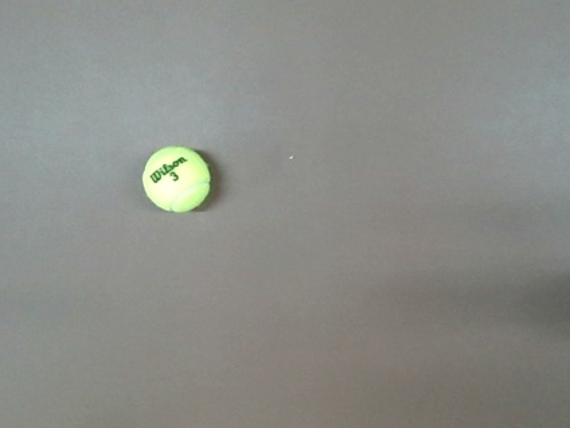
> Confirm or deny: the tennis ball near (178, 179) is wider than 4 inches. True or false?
false
